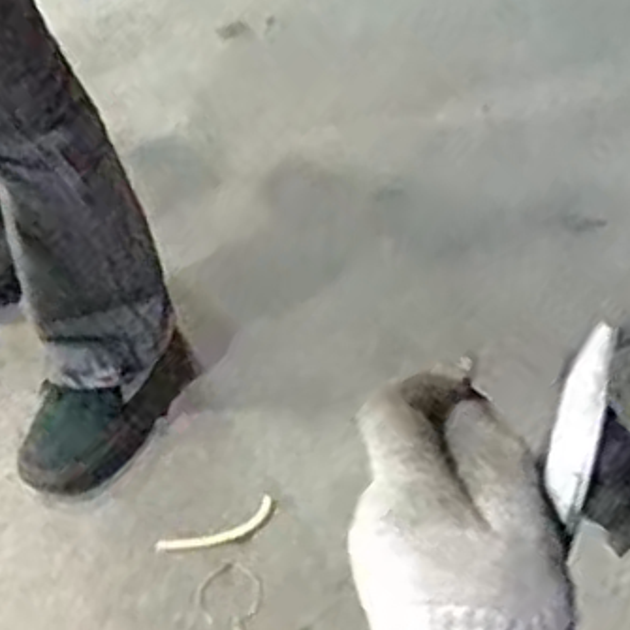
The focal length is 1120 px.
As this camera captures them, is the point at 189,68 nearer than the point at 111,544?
No

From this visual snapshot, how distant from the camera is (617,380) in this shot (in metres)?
0.41

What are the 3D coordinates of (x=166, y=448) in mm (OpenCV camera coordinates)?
(-155, 139, 1185)

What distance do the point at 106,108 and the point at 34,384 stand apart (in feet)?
1.57

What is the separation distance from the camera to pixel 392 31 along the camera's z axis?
58.92 inches

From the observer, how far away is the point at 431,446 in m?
0.44

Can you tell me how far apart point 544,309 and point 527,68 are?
0.42 meters

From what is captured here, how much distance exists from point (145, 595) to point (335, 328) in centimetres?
35.6

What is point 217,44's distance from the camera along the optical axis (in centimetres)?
156.6

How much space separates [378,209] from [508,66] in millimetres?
356

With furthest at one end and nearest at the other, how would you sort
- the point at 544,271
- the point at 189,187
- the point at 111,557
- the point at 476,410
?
1. the point at 189,187
2. the point at 544,271
3. the point at 111,557
4. the point at 476,410

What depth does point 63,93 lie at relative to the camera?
0.94 meters

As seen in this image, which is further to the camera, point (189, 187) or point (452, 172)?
point (189, 187)

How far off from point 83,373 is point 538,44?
0.76 meters

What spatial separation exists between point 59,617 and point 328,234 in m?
0.49

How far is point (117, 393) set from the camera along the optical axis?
116.5 cm

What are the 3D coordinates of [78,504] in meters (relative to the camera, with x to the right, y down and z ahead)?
(-0.237, 0.190, 1.143)

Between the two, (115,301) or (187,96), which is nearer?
(115,301)

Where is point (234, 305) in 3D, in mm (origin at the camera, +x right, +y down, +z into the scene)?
(-90, -11, 1256)

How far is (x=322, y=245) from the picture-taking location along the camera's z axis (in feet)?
4.14

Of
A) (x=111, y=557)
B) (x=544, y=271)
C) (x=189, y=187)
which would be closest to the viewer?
(x=111, y=557)

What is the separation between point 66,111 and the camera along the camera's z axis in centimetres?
94.0

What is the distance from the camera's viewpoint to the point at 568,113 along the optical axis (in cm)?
146.3
